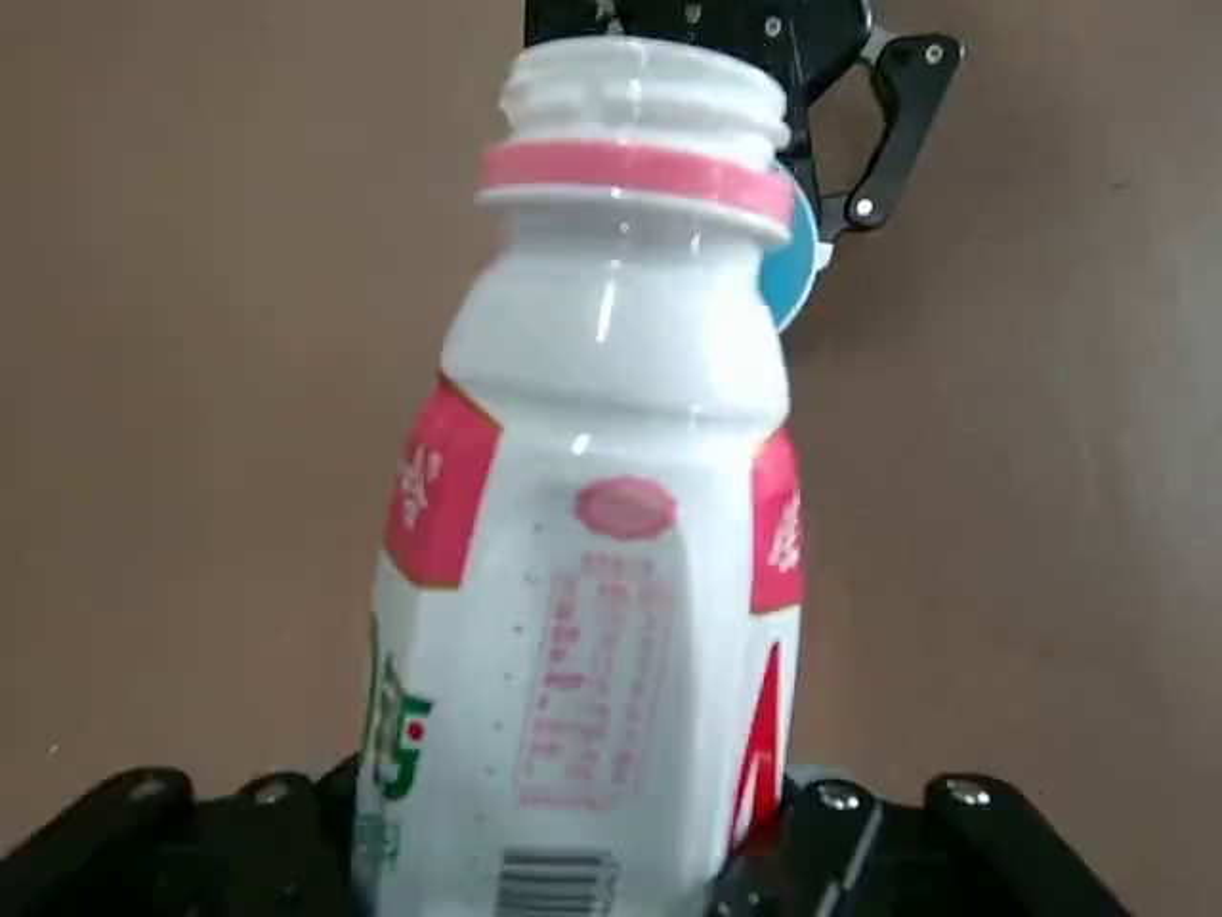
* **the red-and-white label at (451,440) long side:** 2.3 cm.
